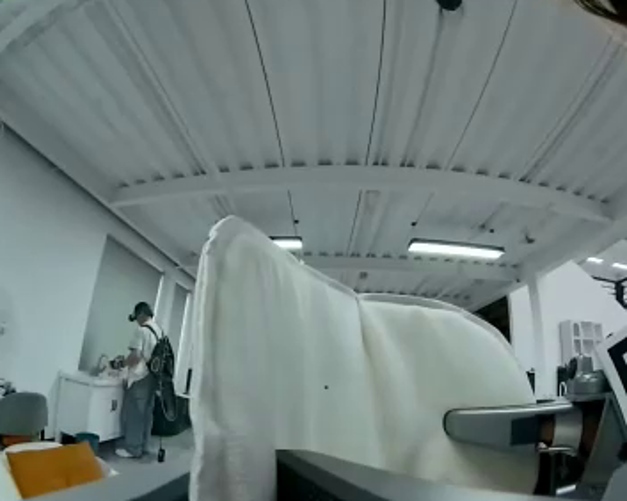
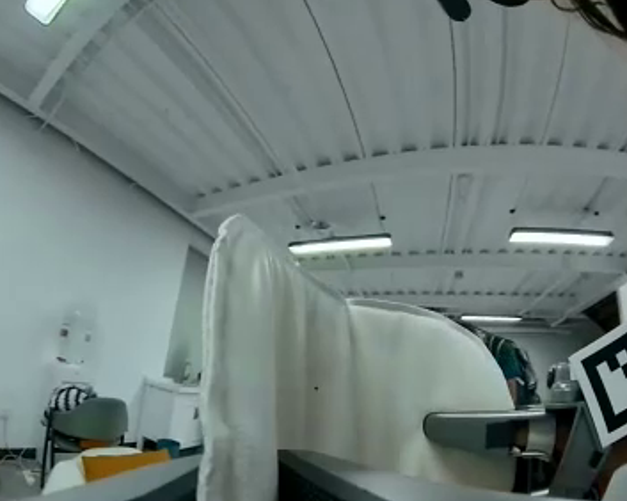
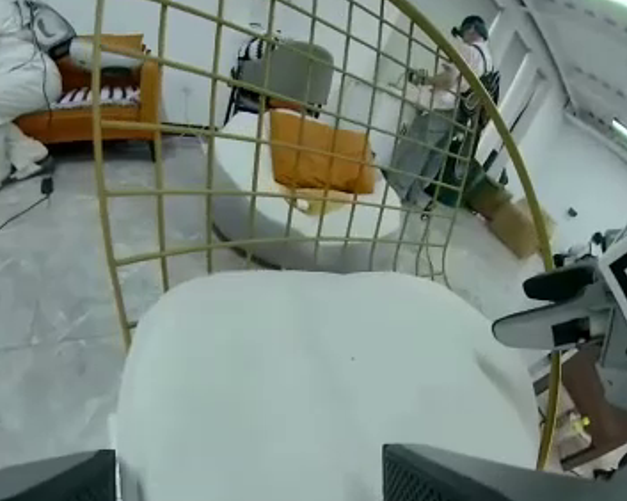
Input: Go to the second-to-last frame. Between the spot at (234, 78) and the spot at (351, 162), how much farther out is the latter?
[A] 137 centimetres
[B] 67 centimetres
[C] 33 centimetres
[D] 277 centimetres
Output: [B] 67 centimetres
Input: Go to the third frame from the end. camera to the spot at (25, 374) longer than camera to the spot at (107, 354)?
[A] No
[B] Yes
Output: [A] No
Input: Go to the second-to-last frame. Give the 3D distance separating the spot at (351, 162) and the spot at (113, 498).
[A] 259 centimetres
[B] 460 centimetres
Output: [A] 259 centimetres
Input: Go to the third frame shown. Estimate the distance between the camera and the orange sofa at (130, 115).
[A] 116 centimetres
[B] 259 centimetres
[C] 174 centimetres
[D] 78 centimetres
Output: [A] 116 centimetres
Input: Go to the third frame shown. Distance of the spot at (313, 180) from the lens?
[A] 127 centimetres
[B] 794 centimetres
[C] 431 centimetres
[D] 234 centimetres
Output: [A] 127 centimetres
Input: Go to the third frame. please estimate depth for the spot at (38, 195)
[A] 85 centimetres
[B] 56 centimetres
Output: [A] 85 centimetres
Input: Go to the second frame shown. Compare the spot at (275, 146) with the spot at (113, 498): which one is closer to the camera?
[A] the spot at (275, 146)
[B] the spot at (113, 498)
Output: [B] the spot at (113, 498)
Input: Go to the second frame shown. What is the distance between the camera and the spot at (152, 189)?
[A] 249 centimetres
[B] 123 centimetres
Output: [A] 249 centimetres
